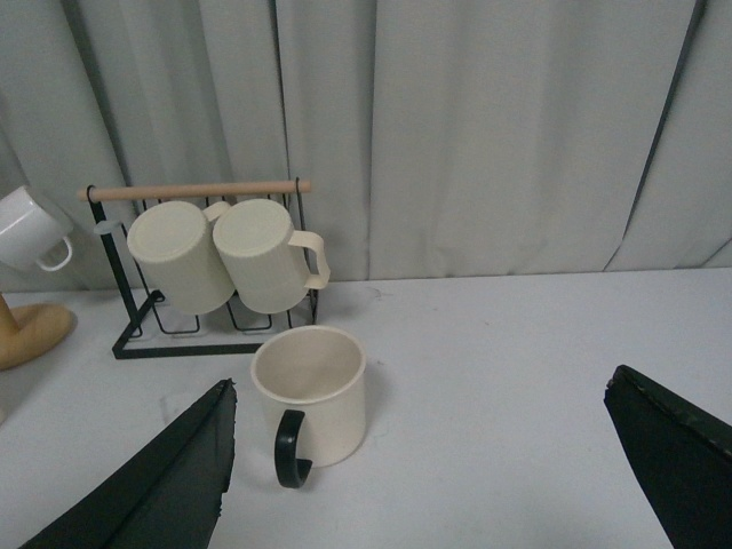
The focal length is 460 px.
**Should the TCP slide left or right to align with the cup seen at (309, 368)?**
Left

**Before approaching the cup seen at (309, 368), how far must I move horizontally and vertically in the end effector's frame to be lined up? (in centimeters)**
Left 6.4 cm; down 22.2 cm

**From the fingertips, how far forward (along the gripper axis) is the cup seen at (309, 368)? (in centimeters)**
Approximately 25.9 cm

